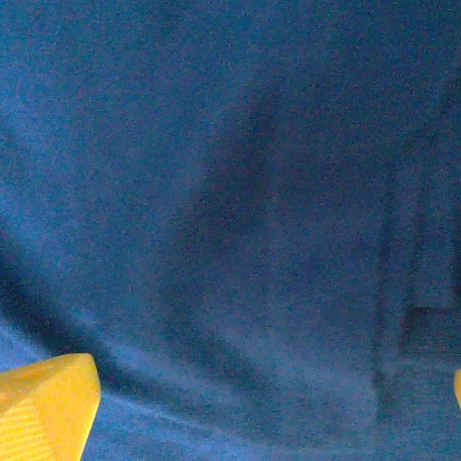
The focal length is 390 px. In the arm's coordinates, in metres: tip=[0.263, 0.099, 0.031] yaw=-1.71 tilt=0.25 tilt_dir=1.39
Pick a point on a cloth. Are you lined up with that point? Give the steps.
Cloth: pixel (230, 192)
Going straight down, the gripper lands at: (284, 347)
Gap right in the image ≈ -0.014 m
Gap up in the image ≈ 0.039 m
Image right, in the arm's axes = (cos(yaw), sin(yaw)) = (cos(-1.71), sin(-1.71)) = (-0.139, -0.990)
Image up, in the arm's axes = (-sin(yaw), cos(yaw)) = (0.990, -0.139)
Move = gap right × image right + gap up × image up = -0.014 × (-0.139, -0.990) + 0.039 × (0.990, -0.139) = (0.041, 0.008) m
Goal = tip + move = (0.263, 0.099) + (0.041, 0.008) = (0.304, 0.107) m
Distance to move = √(0.041² + 0.008²) = 0.042 m
Lined up (within 0.02 m)? 0.042 ≥ 0.02, so no
